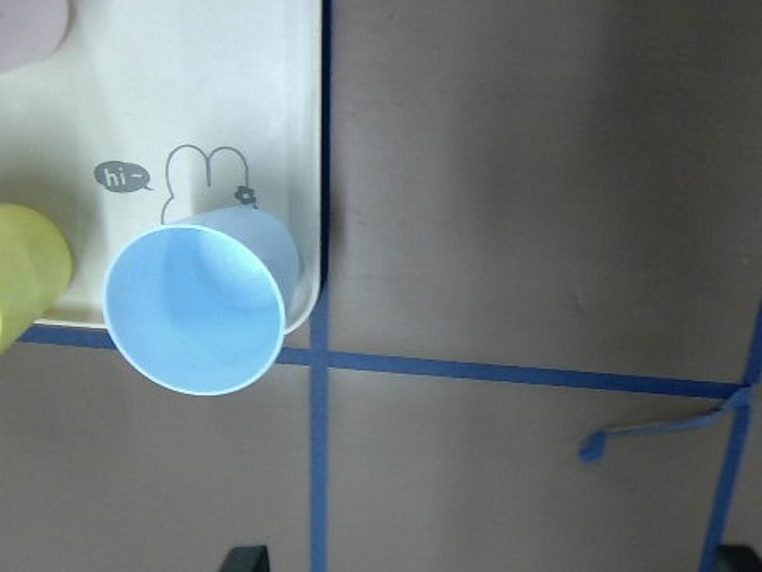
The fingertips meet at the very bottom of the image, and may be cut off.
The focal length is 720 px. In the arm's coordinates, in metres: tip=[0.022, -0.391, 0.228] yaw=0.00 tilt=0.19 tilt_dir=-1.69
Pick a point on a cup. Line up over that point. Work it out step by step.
Cup: pixel (5, 266)
Where the gripper would land: (475, 277)
Error right in the picture ≈ -0.207 m
Error up in the picture ≈ 0.028 m
Picture right, in the arm's axes = (cos(yaw), sin(yaw)) = (cos(0.00), sin(0.00)) = (1.000, 0.000)
Picture up, in the arm's axes = (-sin(yaw), cos(yaw)) = (0.000, 1.000)
Move = error right * picture right + error up * picture up = -0.207 * (1.000, 0.000) + 0.028 * (0.000, 1.000) = (-0.207, 0.028) m
Target = tip + move = (0.022, -0.391) + (-0.207, 0.028) = (-0.185, -0.363) m
Length of the move = sqrt((-0.207)^2 + 0.028^2) = 0.209 m
Already lined up (within 0.02 m)? 0.209 >= 0.02, so no
